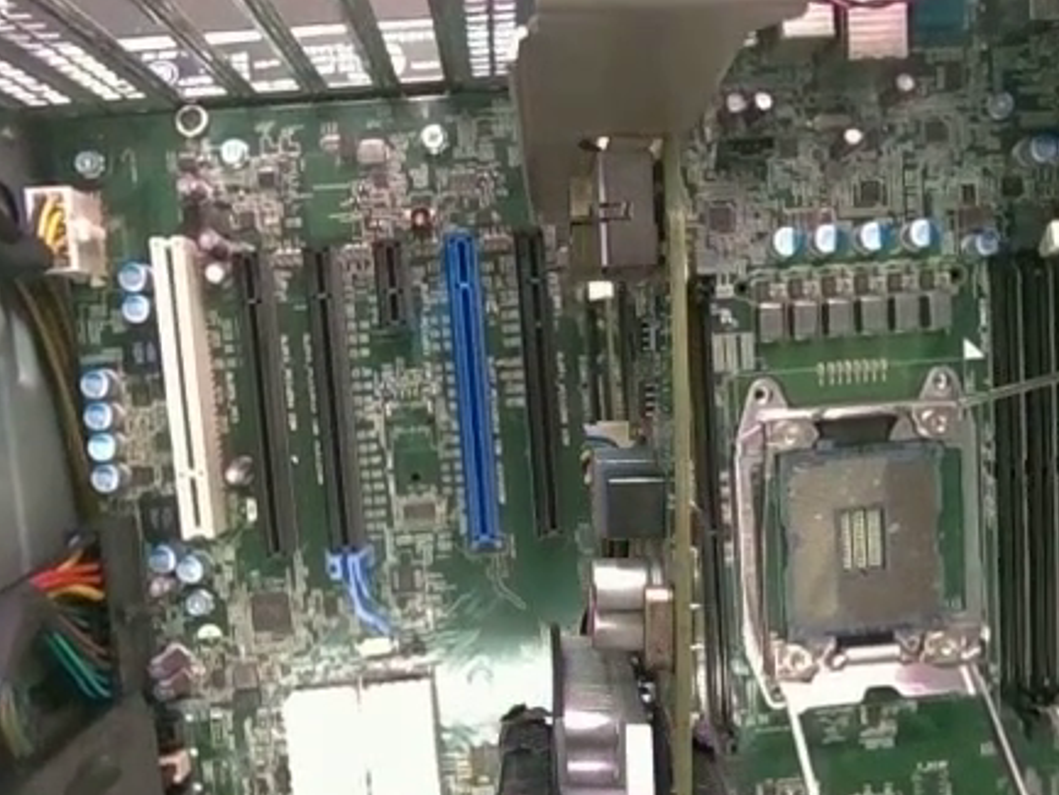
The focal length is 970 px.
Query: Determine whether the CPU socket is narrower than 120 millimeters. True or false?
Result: true
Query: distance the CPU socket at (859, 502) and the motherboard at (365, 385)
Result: around 154 millimeters
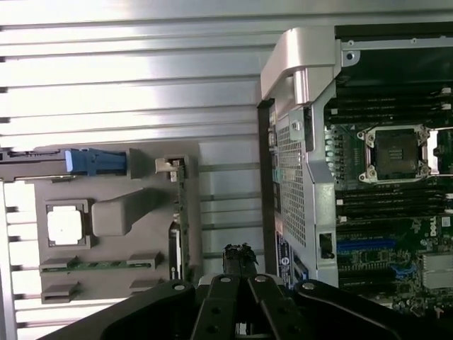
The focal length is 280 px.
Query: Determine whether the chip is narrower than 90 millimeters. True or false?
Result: true
